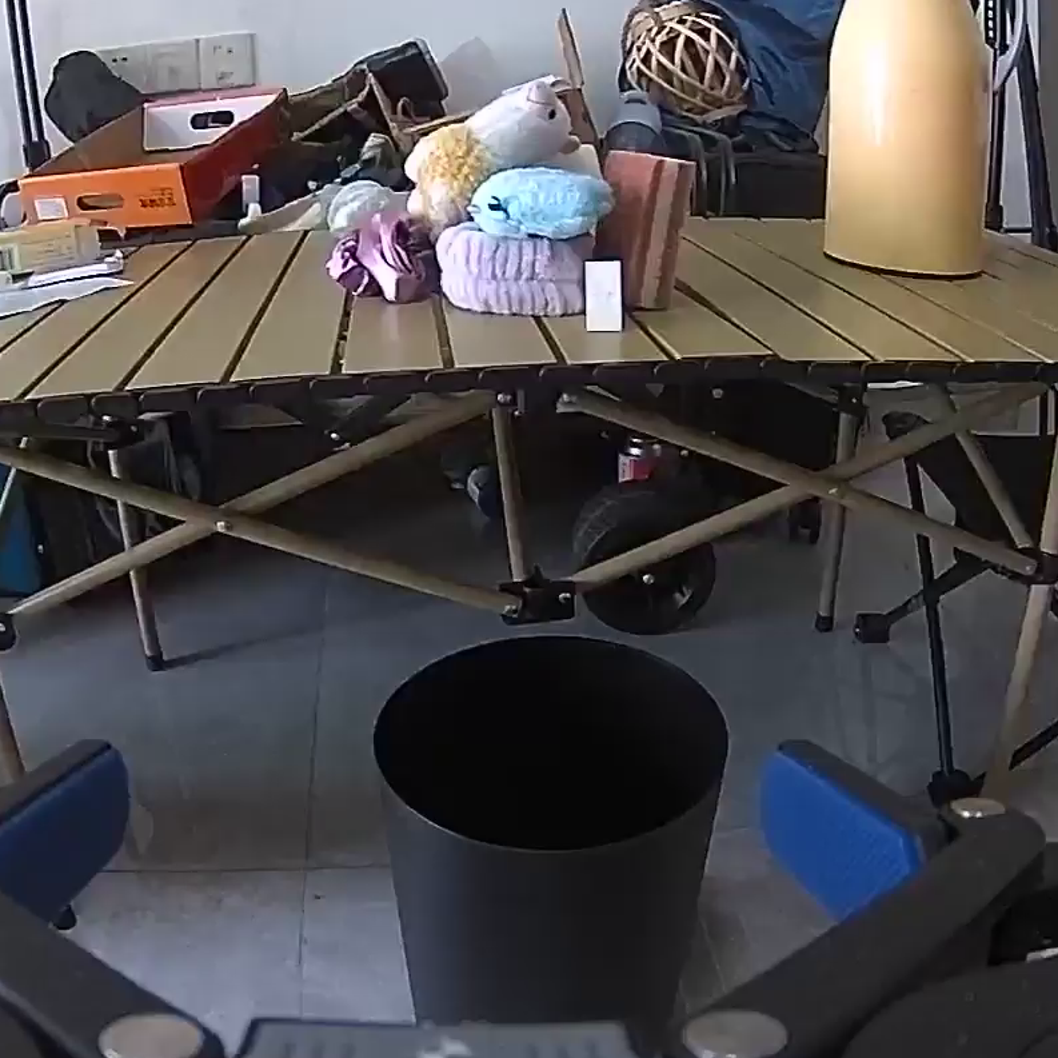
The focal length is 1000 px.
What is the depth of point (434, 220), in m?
0.652
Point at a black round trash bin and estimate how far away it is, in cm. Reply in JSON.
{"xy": [551, 815], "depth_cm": 73.3}
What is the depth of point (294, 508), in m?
1.587
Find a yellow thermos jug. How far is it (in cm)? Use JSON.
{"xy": [909, 95], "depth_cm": 68.3}
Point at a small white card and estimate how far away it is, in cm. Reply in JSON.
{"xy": [605, 298], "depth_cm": 58.5}
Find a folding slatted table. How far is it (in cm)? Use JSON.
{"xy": [855, 335], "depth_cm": 57.0}
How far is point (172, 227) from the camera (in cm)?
106.7
